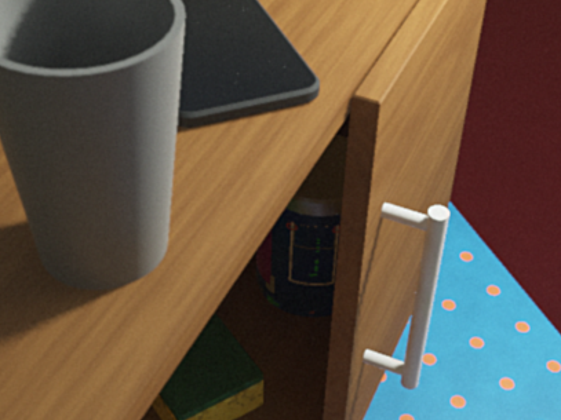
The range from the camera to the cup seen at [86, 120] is 287 mm.
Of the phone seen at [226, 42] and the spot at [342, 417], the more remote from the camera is the spot at [342, 417].
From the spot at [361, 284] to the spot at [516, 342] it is 251 mm.
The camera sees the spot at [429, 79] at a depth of 530 mm.
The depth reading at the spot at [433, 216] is 498 mm.
